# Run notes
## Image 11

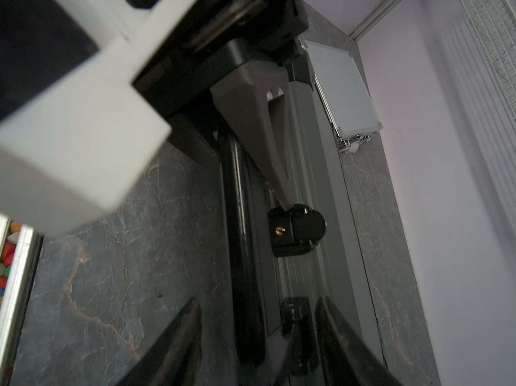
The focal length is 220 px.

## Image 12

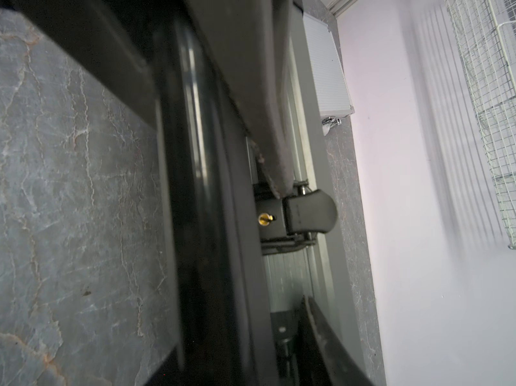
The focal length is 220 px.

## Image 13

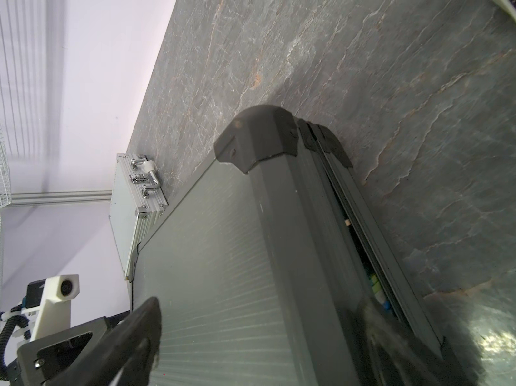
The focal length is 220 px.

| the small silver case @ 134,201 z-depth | 43 cm. |
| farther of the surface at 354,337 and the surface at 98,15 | The surface at 98,15. |
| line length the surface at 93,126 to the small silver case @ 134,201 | 34 cm. |
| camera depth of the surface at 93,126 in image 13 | 61 cm. |
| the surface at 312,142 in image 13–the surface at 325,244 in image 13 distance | 7 cm. |
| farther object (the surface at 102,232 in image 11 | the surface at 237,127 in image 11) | The surface at 102,232 in image 11. |
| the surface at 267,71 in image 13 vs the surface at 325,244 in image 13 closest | The surface at 325,244 in image 13. |
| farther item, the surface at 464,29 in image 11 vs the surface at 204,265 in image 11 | The surface at 464,29 in image 11. |
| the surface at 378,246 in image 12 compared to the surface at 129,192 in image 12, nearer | The surface at 129,192 in image 12. |
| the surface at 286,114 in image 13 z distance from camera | 14 cm. |
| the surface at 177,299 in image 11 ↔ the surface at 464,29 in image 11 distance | 84 cm. |
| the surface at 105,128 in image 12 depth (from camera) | 22 cm. |
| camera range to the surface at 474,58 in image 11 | 52 cm. |
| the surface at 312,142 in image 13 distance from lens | 15 cm. |
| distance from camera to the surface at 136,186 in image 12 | 24 cm. |
